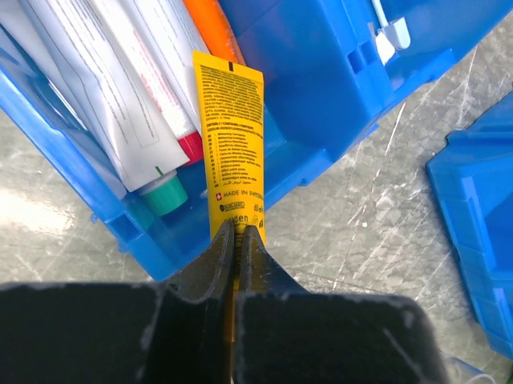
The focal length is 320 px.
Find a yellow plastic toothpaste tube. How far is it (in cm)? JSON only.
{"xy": [230, 87], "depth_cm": 16.9}
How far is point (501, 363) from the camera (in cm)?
49.7
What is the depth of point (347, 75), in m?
0.168
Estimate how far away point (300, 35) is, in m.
0.177
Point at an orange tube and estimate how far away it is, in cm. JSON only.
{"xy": [207, 14], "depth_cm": 20.3}
